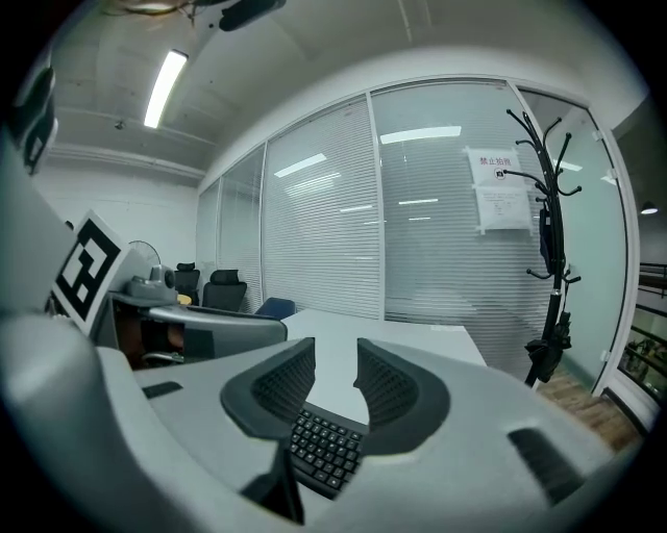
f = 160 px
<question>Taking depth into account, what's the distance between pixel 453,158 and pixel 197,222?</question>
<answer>Approx. 151.3 inches.</answer>
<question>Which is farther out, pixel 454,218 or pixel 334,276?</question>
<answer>Pixel 334,276.</answer>
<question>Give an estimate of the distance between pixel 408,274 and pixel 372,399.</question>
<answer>Approx. 32.6 inches.</answer>
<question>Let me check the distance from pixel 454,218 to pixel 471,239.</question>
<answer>Approx. 5.6 inches.</answer>
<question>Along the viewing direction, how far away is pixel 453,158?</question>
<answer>Approx. 25.6 inches.</answer>
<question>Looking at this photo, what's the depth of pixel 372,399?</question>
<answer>Approx. 3.3 inches.</answer>
